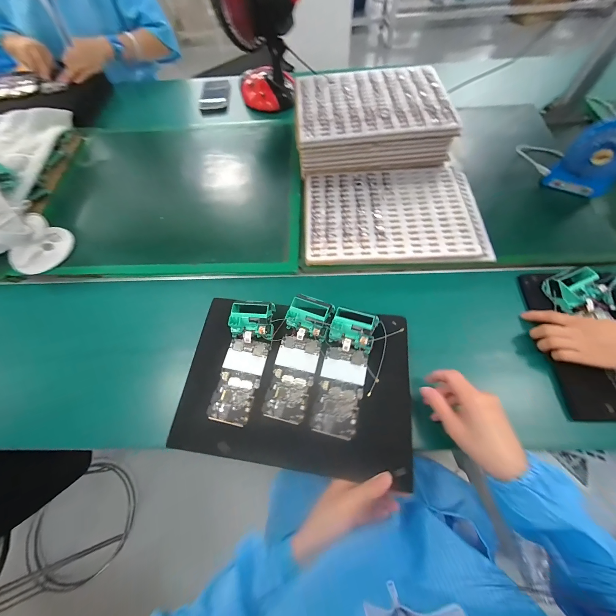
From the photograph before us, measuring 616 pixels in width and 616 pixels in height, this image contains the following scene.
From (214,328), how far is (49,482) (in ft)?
2.26

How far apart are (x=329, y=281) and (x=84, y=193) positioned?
697 mm

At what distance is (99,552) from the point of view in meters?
0.90

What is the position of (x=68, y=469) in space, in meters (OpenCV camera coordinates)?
(-0.662, 0.448, 0.737)

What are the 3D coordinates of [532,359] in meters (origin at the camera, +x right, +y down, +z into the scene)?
(0.360, 0.082, 0.428)

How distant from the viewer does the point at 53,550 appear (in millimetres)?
914

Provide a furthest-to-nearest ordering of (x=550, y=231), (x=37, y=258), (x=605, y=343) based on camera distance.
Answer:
(x=550, y=231)
(x=37, y=258)
(x=605, y=343)

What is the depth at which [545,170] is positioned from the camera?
551 mm

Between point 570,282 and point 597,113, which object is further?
point 597,113

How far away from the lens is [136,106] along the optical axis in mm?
877

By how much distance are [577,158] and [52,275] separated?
41.54 inches

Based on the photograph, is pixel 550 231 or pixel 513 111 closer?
pixel 550 231

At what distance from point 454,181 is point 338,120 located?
27.1 cm

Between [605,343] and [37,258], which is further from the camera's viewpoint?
[37,258]

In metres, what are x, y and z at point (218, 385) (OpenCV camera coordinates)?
(-0.142, 0.123, 0.423)

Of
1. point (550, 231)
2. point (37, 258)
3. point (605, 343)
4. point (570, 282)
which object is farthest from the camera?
point (550, 231)

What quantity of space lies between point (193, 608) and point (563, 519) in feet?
1.23

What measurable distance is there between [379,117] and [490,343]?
52.7 cm

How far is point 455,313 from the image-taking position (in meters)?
0.63

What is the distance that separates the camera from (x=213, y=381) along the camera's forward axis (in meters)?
0.42

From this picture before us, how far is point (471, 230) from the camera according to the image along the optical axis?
0.50 m

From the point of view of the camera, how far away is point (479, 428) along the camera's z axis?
0.32 meters

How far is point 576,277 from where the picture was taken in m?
0.46
